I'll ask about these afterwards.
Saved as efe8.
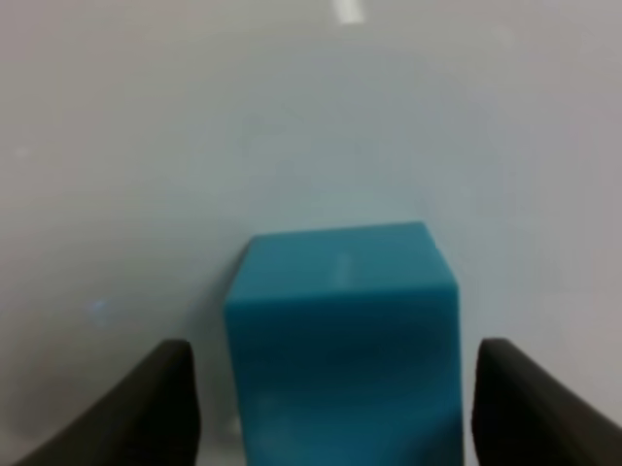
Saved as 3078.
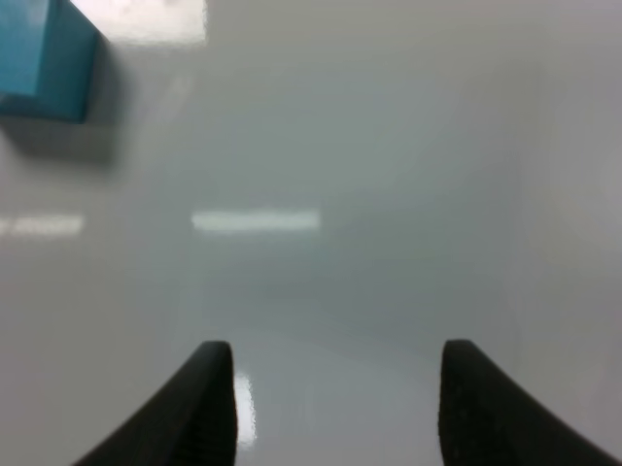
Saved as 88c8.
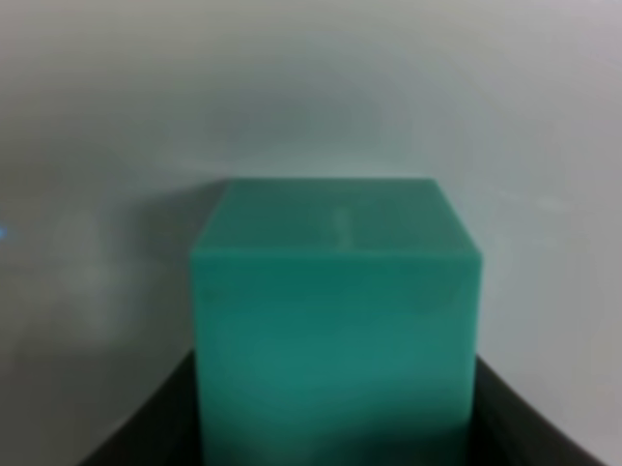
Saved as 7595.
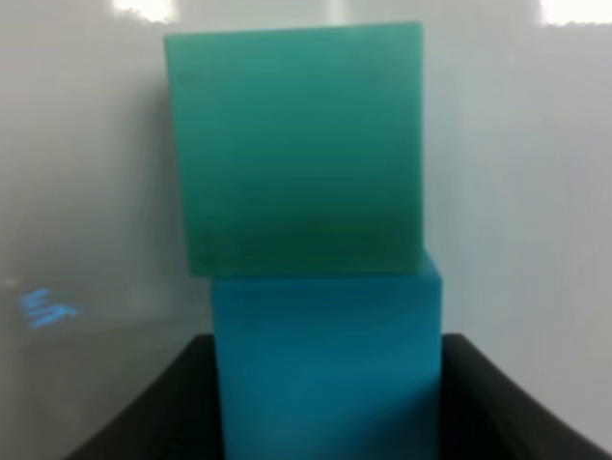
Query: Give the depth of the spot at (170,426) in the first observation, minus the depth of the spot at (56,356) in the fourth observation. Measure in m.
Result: -0.037 m
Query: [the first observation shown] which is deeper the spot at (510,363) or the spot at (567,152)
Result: the spot at (567,152)
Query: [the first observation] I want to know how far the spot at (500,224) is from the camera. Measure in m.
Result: 0.144 m
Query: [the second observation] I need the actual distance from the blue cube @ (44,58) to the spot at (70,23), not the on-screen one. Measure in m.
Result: 0.021 m
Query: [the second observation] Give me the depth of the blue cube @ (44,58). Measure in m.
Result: 0.214 m
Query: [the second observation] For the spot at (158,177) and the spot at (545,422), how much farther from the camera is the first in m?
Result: 0.167 m
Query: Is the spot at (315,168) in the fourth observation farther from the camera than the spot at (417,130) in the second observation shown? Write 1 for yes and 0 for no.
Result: 0
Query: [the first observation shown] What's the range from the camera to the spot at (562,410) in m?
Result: 0.089 m
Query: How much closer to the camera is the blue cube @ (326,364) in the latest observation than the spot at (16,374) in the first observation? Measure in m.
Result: 0.057 m
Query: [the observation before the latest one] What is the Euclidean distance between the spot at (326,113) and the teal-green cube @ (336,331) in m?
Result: 0.054 m
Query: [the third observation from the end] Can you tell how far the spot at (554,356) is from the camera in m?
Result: 0.284 m
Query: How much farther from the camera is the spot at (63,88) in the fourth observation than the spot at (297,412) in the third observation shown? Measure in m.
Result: 0.028 m
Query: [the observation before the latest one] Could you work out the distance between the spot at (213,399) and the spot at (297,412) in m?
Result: 0.013 m
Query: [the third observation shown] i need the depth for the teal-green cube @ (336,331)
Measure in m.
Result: 0.096 m
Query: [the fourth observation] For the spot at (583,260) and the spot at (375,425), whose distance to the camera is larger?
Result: the spot at (583,260)
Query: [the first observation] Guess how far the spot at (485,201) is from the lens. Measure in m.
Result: 0.142 m
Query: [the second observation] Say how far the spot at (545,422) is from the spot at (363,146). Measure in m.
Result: 0.192 m
